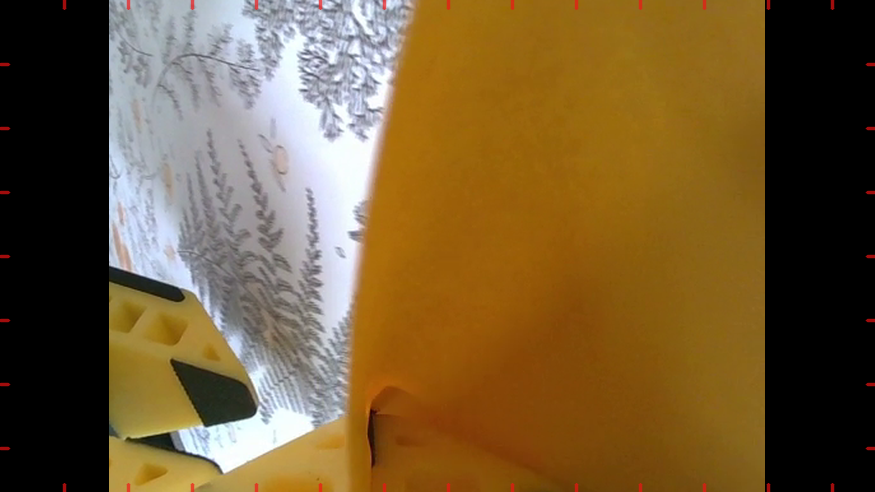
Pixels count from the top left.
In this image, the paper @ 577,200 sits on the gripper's right.
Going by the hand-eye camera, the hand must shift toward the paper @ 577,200 up.
